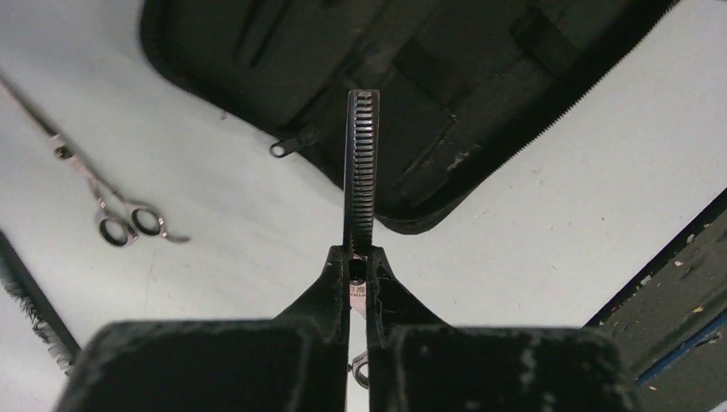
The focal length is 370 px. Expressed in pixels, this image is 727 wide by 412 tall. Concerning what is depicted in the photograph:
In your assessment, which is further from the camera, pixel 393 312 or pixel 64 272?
pixel 64 272

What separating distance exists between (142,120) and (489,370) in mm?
266

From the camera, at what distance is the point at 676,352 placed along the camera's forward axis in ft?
0.858

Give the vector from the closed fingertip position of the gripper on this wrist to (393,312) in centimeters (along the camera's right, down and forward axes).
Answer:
(0.8, 0.4, -6.8)

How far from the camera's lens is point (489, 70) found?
0.636 feet

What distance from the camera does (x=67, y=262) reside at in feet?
0.974

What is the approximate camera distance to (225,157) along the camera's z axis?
24.1cm

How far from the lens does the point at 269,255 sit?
0.271 meters

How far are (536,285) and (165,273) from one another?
0.279 meters

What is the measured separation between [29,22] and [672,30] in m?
0.356

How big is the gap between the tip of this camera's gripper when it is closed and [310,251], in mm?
123

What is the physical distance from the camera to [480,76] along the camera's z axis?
19.6 cm

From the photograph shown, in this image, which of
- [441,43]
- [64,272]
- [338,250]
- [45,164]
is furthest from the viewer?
[64,272]

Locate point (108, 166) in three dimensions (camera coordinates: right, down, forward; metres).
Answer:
(-0.179, -0.028, 0.254)

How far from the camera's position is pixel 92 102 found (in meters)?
0.235

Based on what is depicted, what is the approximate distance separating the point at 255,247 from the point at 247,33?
0.144m

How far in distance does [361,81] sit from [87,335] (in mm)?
341

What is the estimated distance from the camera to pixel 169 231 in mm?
272

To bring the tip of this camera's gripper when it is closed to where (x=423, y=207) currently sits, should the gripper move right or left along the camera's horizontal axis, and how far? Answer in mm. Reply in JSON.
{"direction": "right", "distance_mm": 37}

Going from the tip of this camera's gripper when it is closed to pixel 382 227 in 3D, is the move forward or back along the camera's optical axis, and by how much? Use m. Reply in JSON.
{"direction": "forward", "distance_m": 0.100}

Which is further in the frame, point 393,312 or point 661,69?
point 661,69

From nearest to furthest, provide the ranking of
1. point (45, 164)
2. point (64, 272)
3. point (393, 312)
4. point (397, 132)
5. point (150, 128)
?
point (393, 312) → point (397, 132) → point (150, 128) → point (45, 164) → point (64, 272)

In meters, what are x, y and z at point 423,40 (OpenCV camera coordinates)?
(0.029, -0.085, 0.190)

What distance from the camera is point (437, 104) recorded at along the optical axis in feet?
0.671

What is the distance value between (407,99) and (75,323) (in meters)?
0.350

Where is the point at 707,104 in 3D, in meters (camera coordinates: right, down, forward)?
(0.183, -0.055, 0.196)

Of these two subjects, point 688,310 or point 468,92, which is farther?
point 688,310
